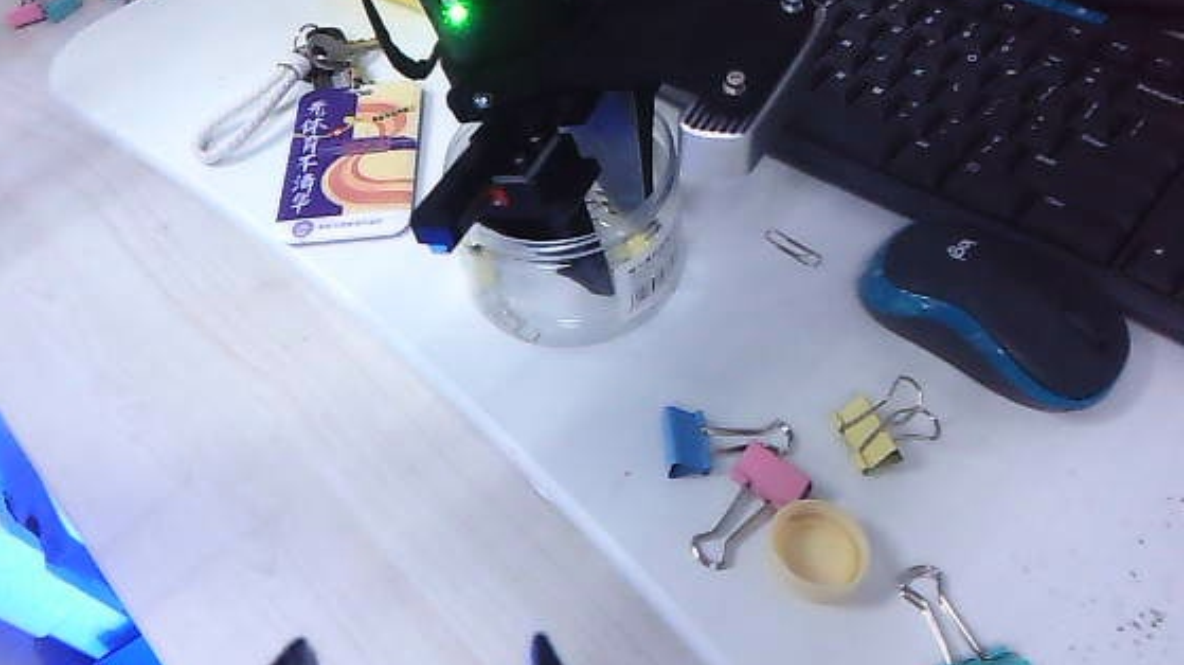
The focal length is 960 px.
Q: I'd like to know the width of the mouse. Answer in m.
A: 0.054 m
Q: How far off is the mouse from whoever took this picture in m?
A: 0.358 m
